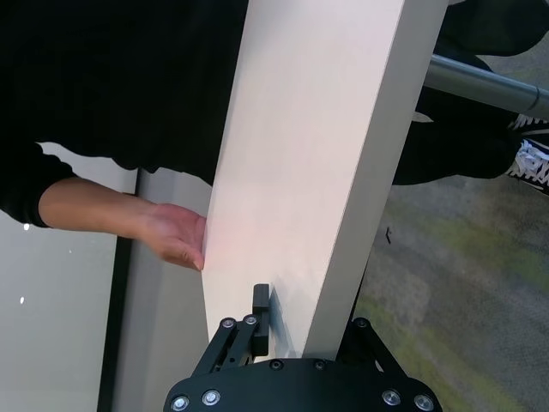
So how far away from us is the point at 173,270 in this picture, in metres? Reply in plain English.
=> Seen from the camera, the point at 173,270 lies at a depth of 1.439 metres.
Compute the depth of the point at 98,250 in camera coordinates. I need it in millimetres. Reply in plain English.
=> The estimated depth of the point at 98,250 from the camera is 1338 millimetres.
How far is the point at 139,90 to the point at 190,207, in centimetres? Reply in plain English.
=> The point at 139,90 and the point at 190,207 sit about 95.2 centimetres from each other.
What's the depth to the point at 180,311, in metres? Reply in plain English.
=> Looking through the camera, the point at 180,311 is about 1.486 metres away.
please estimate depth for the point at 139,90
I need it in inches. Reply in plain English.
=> The distance from the camera to the point at 139,90 is 18.5 inches.
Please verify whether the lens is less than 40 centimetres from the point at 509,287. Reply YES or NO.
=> NO
